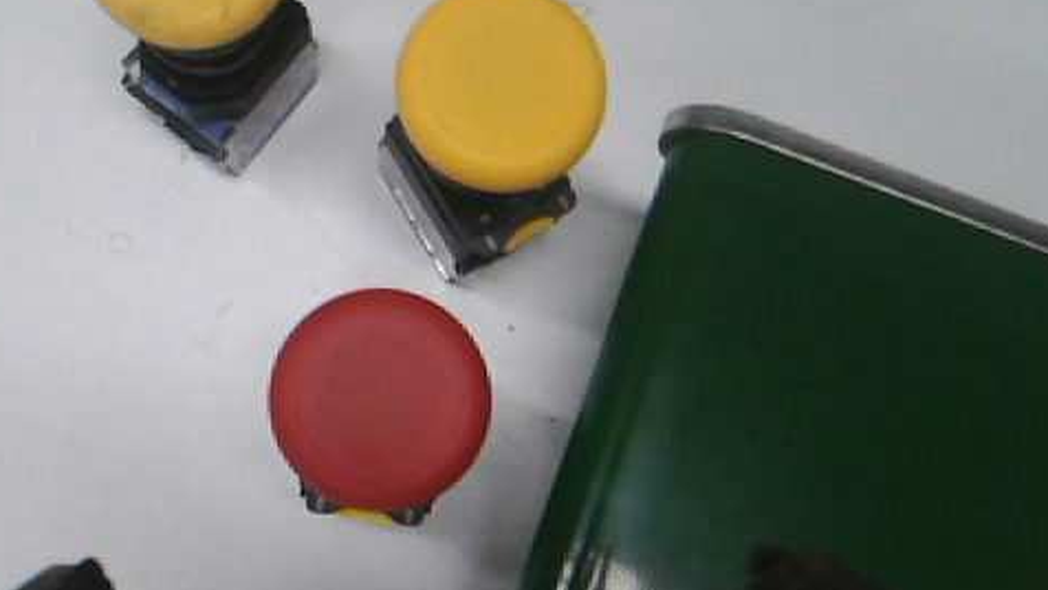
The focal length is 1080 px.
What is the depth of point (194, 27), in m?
0.193
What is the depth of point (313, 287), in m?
0.261
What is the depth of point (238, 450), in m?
0.254
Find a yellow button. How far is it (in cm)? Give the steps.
Position in the image: (503, 82)
Opposite edges: (397, 86), (604, 86)
Size in the image = 604 - 397 = 207 px
Physical size ≈ 3.7 cm
Distance from the camera = focal length × physical size / size in the image = 1080 × 3.7 / 207 = 19.3 cm
